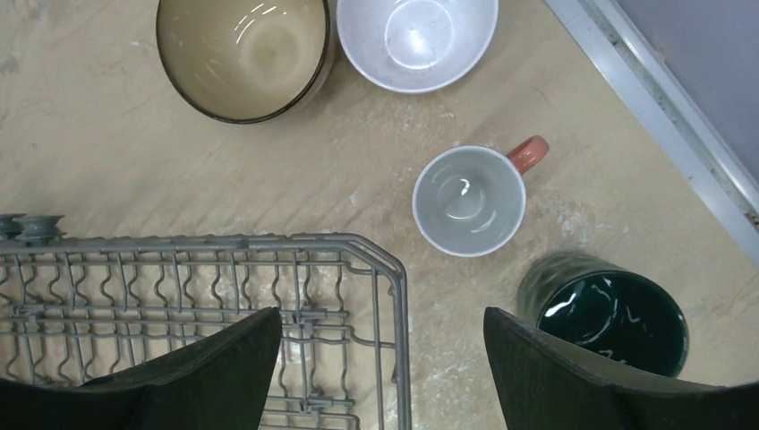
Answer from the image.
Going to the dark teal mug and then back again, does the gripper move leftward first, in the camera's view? no
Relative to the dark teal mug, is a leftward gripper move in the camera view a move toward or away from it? away from
